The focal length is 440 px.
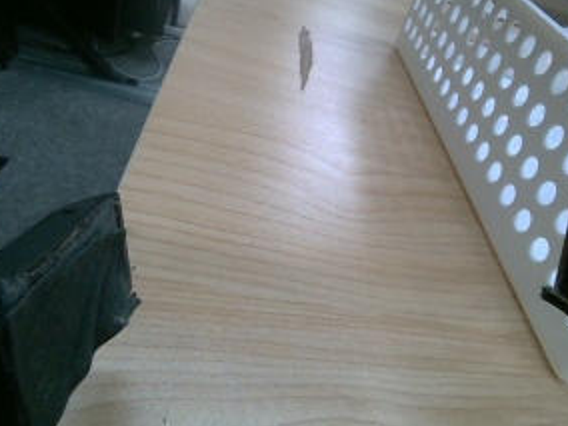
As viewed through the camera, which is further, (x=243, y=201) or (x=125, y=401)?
(x=243, y=201)

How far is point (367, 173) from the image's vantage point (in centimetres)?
20.2

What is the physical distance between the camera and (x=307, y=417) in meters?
0.116

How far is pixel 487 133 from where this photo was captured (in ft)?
0.662

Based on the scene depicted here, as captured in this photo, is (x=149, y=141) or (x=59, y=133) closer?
(x=149, y=141)

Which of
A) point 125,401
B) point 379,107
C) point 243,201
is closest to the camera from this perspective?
point 125,401

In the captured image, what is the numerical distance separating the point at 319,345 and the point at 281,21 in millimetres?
243

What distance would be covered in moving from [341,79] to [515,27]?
0.102 metres

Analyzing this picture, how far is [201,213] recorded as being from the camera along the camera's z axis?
156 mm

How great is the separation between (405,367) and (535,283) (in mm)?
66

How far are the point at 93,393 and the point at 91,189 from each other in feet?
3.242

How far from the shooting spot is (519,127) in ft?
0.593

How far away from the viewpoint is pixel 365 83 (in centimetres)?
26.9

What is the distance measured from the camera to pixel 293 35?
0.291m

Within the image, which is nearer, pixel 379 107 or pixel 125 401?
pixel 125 401

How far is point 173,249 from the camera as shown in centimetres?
14.2

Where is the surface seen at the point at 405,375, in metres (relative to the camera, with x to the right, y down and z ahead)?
(0.037, 0.050, 0.133)

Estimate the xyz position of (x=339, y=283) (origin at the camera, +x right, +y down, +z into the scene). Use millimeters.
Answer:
(19, 24, 151)

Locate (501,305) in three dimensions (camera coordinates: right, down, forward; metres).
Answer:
(0.084, 0.036, 0.166)

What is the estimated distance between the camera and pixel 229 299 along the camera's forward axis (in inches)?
5.31

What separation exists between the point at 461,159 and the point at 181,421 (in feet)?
0.590

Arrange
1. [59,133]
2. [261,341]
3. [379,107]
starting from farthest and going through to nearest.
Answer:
1. [59,133]
2. [379,107]
3. [261,341]

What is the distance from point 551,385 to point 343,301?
7.7cm
